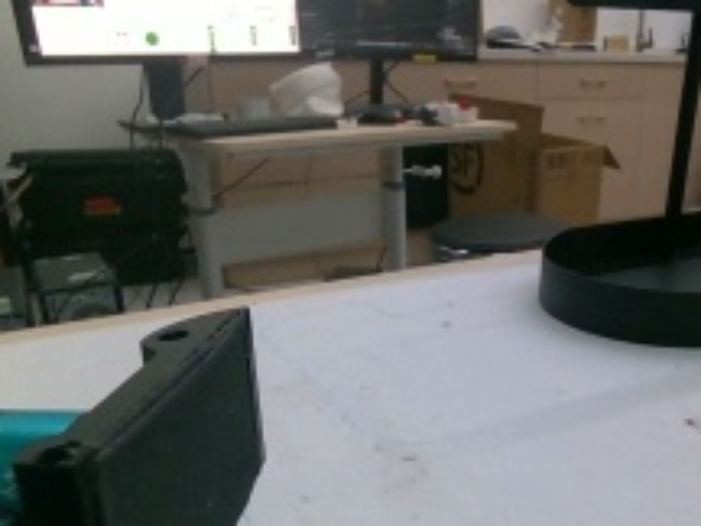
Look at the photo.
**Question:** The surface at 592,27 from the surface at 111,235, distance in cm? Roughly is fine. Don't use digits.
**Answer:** Two hundred six centimetres

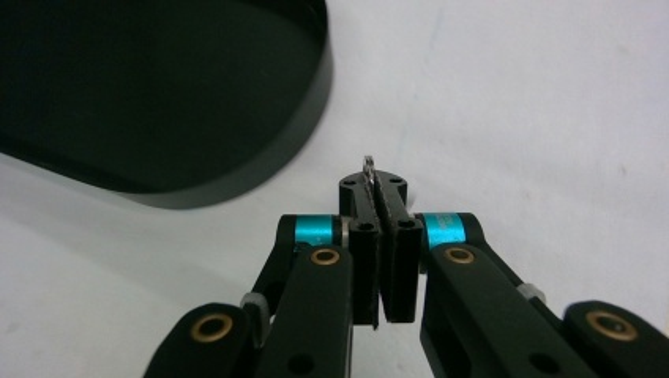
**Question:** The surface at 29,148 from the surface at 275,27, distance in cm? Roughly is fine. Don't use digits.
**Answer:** Fifteen centimetres

